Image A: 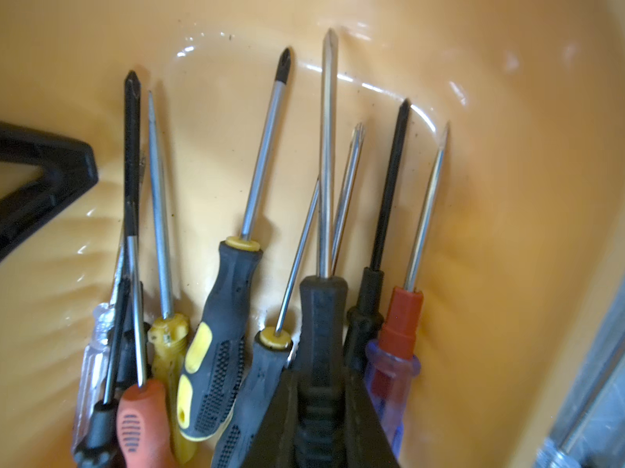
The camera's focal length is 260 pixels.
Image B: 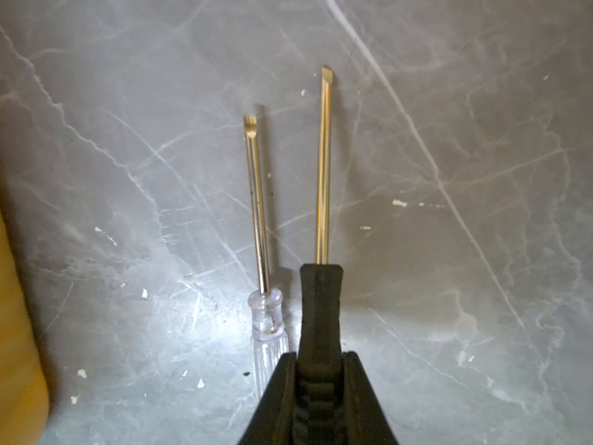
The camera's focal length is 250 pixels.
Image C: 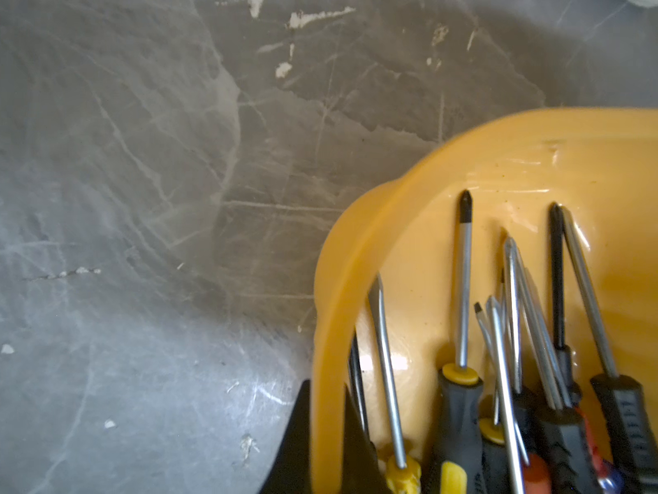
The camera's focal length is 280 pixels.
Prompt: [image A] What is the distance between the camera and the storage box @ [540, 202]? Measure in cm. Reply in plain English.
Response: Depth: 6.6 centimeters.

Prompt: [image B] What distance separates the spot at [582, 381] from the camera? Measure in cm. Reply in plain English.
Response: The depth is 11.2 centimeters.

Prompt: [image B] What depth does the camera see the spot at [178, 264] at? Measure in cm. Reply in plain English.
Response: Somewhere near 12.2 centimeters.

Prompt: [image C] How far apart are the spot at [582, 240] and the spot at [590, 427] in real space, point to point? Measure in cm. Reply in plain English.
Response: About 8.8 centimeters apart.

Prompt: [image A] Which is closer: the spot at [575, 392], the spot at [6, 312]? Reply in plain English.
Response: The spot at [6, 312], it seems.

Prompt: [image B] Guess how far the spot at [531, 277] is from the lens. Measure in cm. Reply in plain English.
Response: About 10.6 centimeters from the camera.

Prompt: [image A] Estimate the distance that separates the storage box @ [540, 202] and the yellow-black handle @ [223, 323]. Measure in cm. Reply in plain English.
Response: Best guess: 11.0 centimeters.

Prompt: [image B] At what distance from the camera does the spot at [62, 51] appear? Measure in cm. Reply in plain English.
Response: I'd estimate 10.9 centimeters.

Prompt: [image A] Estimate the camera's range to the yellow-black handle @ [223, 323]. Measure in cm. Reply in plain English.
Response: 10.7 centimeters, roughly.

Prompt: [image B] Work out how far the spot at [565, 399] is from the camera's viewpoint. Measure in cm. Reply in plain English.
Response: That's 11.5 centimeters.

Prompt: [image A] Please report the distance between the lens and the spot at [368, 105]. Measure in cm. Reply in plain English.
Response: 10.8 centimeters or so.

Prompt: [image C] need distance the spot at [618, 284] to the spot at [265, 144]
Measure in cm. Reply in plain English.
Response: They're about 18.2 centimeters apart.

